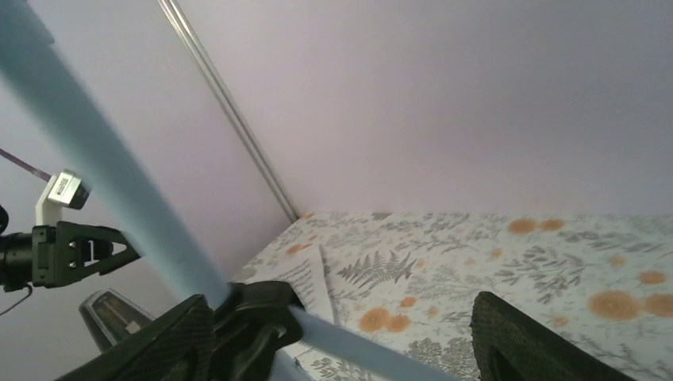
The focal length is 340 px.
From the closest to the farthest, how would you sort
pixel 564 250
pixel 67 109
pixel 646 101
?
pixel 67 109 → pixel 646 101 → pixel 564 250

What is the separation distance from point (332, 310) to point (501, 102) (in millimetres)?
399

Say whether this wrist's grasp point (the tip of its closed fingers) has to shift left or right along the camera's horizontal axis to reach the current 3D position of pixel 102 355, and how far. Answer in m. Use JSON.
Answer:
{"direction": "left", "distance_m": 0.046}

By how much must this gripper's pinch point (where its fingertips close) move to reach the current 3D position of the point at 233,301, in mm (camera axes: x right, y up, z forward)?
(-47, -13, 53)

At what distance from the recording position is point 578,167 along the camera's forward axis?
17.76 inches

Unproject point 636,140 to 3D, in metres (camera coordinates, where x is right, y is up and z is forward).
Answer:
(0.348, 0.062, 0.393)

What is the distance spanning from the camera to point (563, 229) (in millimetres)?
471

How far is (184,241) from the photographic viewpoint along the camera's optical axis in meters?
0.140

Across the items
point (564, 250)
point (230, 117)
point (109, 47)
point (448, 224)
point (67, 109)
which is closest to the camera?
point (67, 109)

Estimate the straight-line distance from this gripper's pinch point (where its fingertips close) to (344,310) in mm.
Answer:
468

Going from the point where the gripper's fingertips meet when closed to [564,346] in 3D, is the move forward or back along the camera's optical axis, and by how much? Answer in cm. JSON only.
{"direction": "back", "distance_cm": 3.2}

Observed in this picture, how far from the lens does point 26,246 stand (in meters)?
0.360

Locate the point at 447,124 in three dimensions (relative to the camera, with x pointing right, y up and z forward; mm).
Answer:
(173, 110, 540)

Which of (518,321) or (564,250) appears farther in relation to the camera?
(564,250)

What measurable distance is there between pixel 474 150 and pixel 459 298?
0.229 meters

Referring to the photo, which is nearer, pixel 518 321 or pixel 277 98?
pixel 518 321

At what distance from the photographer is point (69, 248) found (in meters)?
0.354

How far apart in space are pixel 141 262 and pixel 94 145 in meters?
0.753

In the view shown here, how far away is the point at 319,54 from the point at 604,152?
18.37 inches

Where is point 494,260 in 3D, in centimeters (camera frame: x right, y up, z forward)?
(22.2, -9.6, 48.3)

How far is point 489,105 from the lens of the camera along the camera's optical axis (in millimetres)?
480

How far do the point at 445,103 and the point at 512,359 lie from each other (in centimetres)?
49.6

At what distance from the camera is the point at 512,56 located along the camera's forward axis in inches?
16.72

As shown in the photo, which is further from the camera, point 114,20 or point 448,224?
point 114,20

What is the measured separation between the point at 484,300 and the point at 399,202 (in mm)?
636

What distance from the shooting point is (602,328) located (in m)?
0.335

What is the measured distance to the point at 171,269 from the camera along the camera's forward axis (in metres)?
0.136
